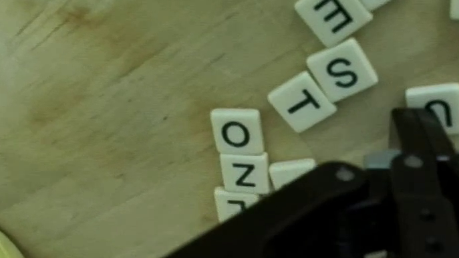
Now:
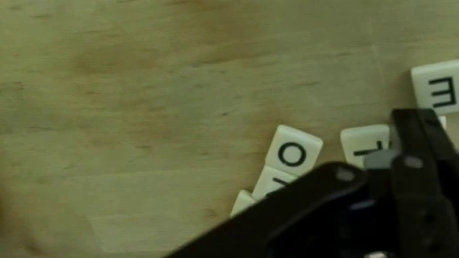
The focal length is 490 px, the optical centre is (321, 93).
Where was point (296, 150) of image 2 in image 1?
[237, 128]
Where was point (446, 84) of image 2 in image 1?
[332, 3]
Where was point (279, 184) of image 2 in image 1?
[240, 169]
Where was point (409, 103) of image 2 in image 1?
[314, 40]
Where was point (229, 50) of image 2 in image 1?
[135, 55]
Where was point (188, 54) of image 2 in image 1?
[106, 74]
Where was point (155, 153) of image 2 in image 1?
[131, 178]
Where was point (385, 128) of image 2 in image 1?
[305, 75]
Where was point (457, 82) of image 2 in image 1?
out of view
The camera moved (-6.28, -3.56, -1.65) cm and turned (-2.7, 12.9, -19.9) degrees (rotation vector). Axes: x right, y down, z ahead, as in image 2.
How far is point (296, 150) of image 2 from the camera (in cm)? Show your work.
Same point in image 1: (237, 128)
Lens distortion: small
Corrected for the turn = (237, 128) rotated by (2.7, -12.9, 19.9) degrees = (116, 54)
Shift in x = 116 - 296 = -180 px
Pixels from centre = 116 - 321 = -205 px
Depth = (focal length * move right - pixels from centre * move ahead) / shift = (490 * (-6.28) - (-205) * (-1.65)) / (-180) = (-3077.2 - 338.25) / (-180) = -3415.45 / (-180) = 19.0 cm
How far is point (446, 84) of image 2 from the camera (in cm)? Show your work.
Same point in image 1: (332, 3)
Lens distortion: small
Corrected for the turn = (332, 3) rotated by (2.7, -12.9, 19.9) degrees = (257, -32)
Shift in x = 257 - 446 = -189 px
Pixels from centre = 257 - 321 = -64 px
Depth = (focal length * move right - pixels from centre * move ahead) / shift = (490 * (-6.28) - (-64) * (-1.65)) / (-189) = (-3077.2 - 105.6) / (-189) = -3182.8 / (-189) = 16.8 cm
